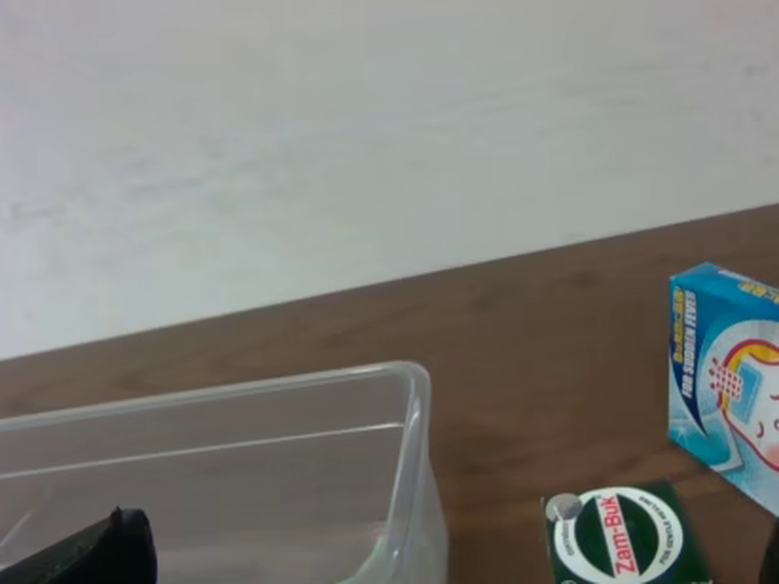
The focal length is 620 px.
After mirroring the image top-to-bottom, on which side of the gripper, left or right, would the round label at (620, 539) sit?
Right.
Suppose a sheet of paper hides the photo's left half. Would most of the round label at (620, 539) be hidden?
No.
